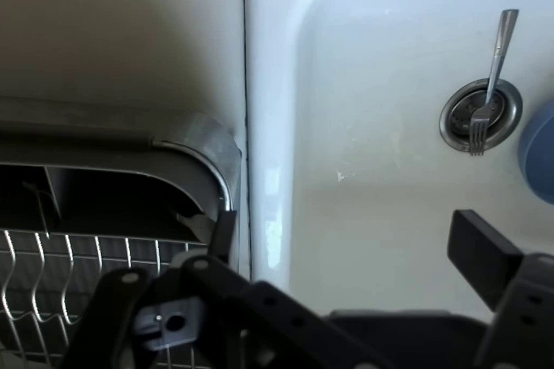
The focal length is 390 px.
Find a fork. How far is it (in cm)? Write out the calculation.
Pixel: (480, 120)
Endpoints: (472, 155), (508, 10)
Size in pixels = sqrt((508 - 472)^2 + (155 - 10)^2) = 149 px
Real size ≈ 20.9 cm
Distance = focal length * real size / size in pixels = 390 * 20.9 / 149 = 54.7 cm
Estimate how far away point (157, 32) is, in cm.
34.7
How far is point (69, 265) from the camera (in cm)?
42.6
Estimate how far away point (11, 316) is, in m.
0.470
